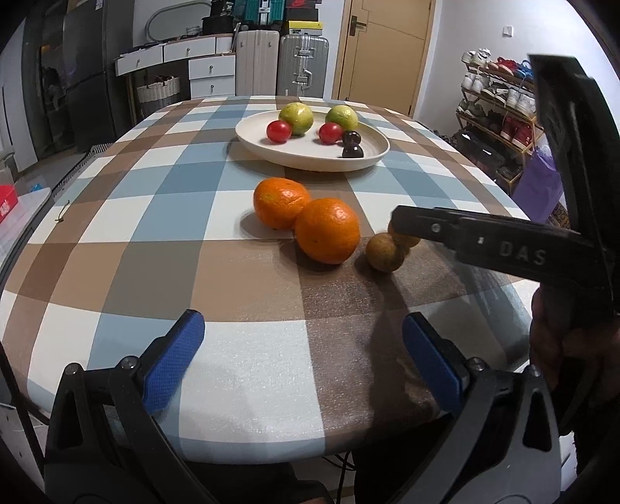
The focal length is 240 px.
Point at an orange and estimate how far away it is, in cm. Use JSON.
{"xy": [328, 225], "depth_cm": 13.6}
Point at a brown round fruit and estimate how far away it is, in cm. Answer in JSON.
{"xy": [384, 254], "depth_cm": 14.3}
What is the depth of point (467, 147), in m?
0.79
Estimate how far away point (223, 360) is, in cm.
10.4
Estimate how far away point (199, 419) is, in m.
0.08
